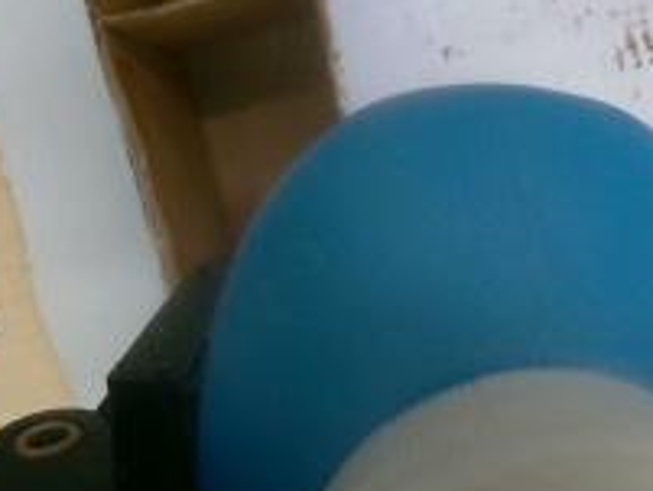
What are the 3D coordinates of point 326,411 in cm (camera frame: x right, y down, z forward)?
(0.0, 1.6, 7.0)

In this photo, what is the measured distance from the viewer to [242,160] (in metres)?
0.480

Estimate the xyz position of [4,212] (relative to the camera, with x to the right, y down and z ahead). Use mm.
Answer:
(-224, -23, 515)

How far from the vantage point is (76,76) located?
0.492 m

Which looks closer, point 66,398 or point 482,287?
point 482,287

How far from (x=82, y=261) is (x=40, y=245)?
1.24 inches

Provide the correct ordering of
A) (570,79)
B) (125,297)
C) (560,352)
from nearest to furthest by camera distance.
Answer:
(560,352) < (570,79) < (125,297)

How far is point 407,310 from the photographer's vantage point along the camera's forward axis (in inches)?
2.77

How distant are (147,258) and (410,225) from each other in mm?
452

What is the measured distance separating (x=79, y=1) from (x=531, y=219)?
0.480 meters

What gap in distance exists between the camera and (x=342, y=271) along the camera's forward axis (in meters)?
0.074

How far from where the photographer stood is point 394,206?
76 millimetres

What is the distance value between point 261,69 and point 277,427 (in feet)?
1.377

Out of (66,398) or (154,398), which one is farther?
(66,398)

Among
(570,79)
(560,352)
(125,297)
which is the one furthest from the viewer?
(125,297)

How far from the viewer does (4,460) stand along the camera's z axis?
0.071 m

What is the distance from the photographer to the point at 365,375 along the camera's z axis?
69mm

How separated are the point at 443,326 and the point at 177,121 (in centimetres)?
36.5

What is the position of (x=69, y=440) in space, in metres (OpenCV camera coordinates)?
(-0.026, 0.020, 0.075)

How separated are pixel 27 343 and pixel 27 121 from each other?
159 mm

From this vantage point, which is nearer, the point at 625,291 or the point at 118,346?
the point at 625,291

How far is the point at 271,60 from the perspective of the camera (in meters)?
0.467

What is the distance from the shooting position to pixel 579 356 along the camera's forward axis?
67 mm
